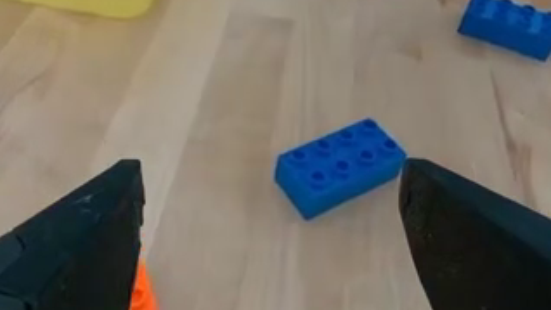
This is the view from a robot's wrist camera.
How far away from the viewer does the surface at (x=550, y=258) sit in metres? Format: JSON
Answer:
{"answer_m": 0.071}
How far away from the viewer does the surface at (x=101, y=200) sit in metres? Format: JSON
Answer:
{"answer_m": 0.086}
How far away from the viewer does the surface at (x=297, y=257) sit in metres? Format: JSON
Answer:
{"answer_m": 0.283}
